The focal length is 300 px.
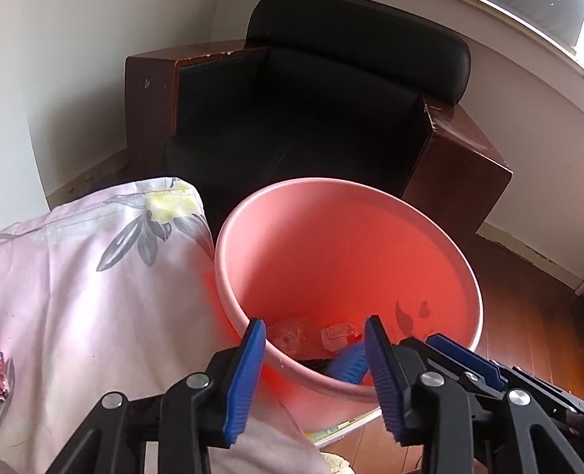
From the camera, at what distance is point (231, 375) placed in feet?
0.268

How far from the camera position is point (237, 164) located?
0.620 metres

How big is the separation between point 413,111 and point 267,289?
766 millimetres

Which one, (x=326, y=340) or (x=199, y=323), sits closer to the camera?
(x=199, y=323)

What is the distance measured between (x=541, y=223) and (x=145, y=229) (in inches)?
61.93

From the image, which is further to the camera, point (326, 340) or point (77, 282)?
point (326, 340)

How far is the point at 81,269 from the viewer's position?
0.646 feet

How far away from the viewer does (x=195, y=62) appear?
0.591m

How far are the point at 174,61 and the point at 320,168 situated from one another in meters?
0.420

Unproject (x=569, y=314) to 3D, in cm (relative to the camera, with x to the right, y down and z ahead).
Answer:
(142.0, 38.8, 99.3)

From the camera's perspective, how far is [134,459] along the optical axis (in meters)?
0.054

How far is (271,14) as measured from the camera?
85.8 centimetres

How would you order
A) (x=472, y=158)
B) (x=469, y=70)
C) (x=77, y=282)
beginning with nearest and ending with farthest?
(x=77, y=282) < (x=472, y=158) < (x=469, y=70)

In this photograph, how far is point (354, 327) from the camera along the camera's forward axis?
0.384 m

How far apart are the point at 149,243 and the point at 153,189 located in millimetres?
70

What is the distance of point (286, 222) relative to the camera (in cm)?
30.2

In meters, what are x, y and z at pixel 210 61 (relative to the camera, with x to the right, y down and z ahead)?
(-0.215, -0.444, 0.642)

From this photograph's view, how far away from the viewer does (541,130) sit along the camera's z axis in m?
0.847

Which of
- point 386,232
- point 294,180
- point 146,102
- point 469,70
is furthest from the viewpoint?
point 469,70

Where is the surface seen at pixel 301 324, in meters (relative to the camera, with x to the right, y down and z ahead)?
(0.013, 0.120, 0.397)

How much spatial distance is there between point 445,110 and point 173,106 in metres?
0.693

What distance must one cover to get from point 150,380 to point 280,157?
581 millimetres

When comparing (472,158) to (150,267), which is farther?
(472,158)
